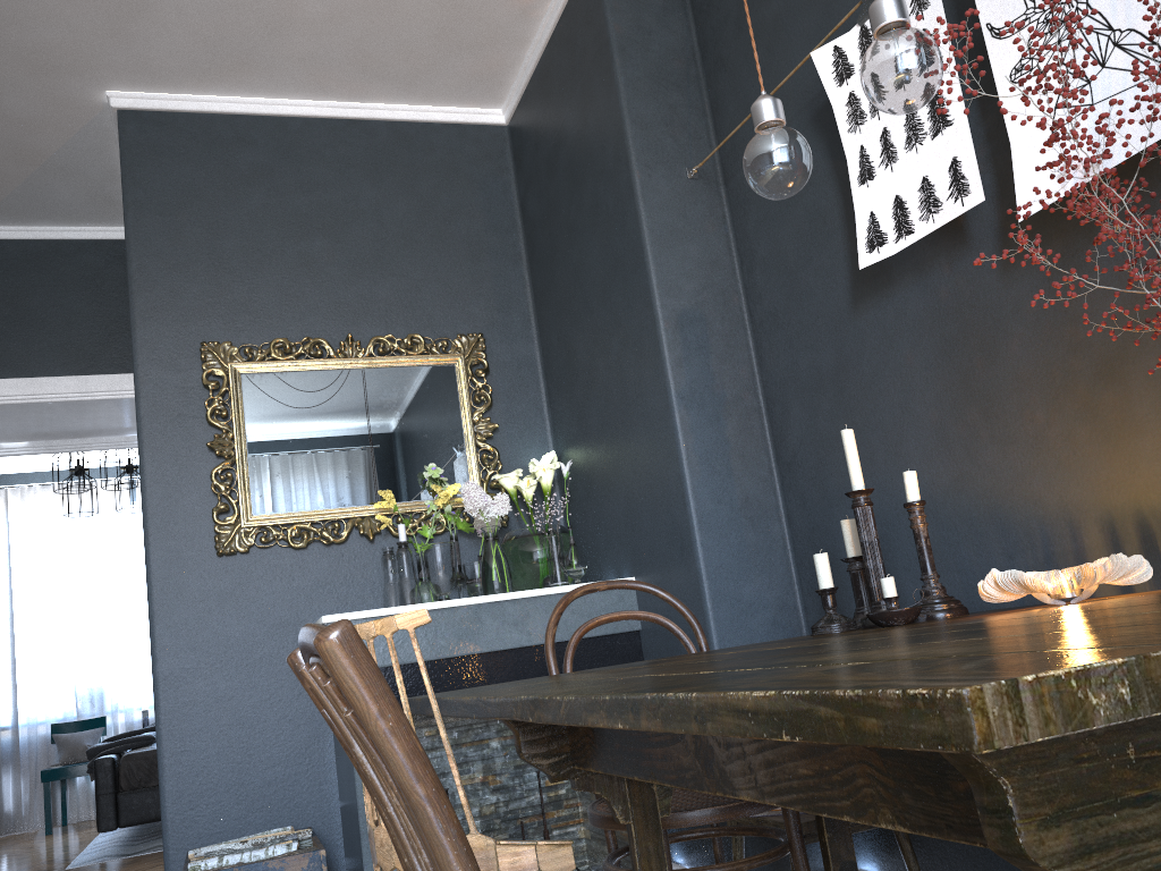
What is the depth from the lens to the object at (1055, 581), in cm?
160.4
